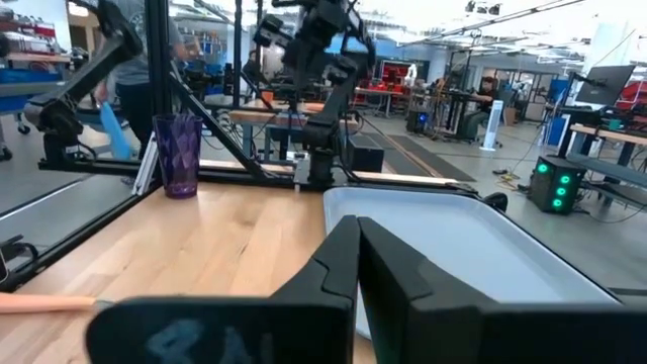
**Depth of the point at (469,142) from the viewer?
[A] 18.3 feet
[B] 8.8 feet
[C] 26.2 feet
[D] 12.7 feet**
A

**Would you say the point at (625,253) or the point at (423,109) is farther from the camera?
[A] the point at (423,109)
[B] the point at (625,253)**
A

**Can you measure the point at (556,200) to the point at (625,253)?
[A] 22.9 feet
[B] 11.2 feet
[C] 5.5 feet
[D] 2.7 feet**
D

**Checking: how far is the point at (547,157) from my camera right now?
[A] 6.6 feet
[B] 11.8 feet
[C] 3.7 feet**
B

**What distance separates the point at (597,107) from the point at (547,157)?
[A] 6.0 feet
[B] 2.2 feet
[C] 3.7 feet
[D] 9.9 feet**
B

